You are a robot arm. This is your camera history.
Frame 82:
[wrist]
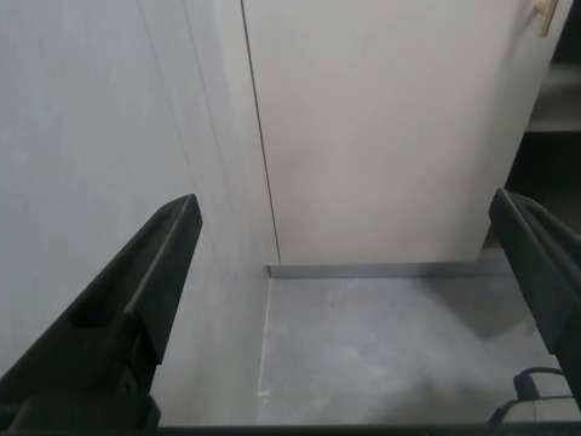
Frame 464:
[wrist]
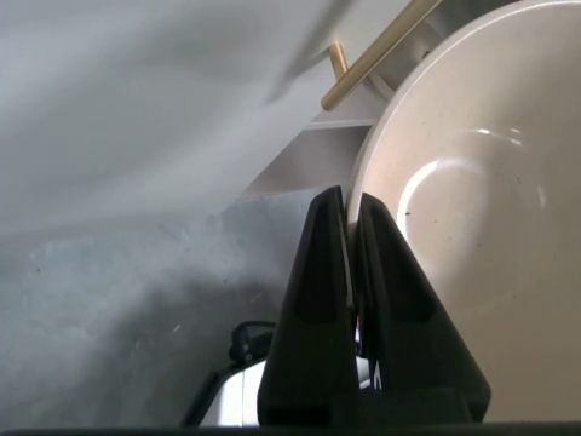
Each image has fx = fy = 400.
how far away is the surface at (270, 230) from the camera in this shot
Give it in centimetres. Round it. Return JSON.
{"result_cm": 82}
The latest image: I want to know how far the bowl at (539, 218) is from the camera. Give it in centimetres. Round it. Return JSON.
{"result_cm": 16}
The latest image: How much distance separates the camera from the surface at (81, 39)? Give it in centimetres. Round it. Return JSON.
{"result_cm": 18}
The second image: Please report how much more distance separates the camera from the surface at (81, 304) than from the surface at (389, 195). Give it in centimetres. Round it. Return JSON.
{"result_cm": 52}
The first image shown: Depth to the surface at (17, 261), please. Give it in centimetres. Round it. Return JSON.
{"result_cm": 17}
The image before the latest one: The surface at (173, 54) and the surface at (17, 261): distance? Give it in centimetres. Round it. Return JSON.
{"result_cm": 21}
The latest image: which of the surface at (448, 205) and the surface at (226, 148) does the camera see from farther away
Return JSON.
{"result": "surface at (226, 148)"}
